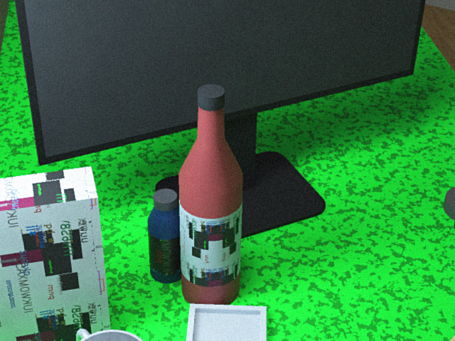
Question: Need the farther of the monitor at (189, 45) and the point at (315, 155) from the camera.
a) the point at (315, 155)
b) the monitor at (189, 45)
Answer: a

Question: What distance is the bottle at (164, 237) from the camera at?
a) 241.7 cm
b) 106.2 cm
c) 160.3 cm
Answer: b

Question: Estimate how far from the lens the point at (227, 337) is.
a) 203.7 cm
b) 103.0 cm
c) 52.1 cm
d) 26.4 cm
Answer: b

Question: Find out if the point at (88, 117) is farther than 70 cm from the camera
a) Yes
b) No
Answer: a

Question: how far is the point at (88, 276) from the bottle at (164, 237) in real life
a) 7.7 cm
b) 13.2 cm
Answer: b

Question: nearer the camera? the point at (299, 193) or the point at (87, 105)
a) the point at (299, 193)
b) the point at (87, 105)
Answer: b

Question: Figure out whether the point at (312, 209) or the point at (88, 276) is nearer the camera.
a) the point at (88, 276)
b) the point at (312, 209)
Answer: a

Question: Checking: how far is the point at (299, 193) from the monitor at (189, 45)?
a) 31.4 cm
b) 18.5 cm
Answer: a

